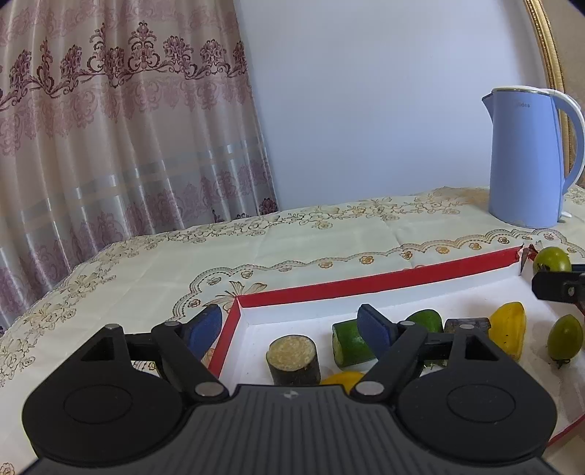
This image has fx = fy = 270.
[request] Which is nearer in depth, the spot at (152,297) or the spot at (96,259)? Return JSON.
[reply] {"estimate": "spot at (152,297)"}
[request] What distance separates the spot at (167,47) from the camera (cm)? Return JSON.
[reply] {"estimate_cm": 76.4}
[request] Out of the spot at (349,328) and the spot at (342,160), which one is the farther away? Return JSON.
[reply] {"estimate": "spot at (342,160)"}
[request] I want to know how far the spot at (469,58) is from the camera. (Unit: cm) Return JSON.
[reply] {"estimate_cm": 76.4}
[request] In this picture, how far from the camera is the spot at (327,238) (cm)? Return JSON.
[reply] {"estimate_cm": 42.8}
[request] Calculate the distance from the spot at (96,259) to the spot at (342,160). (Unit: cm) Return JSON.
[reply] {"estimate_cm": 102.0}
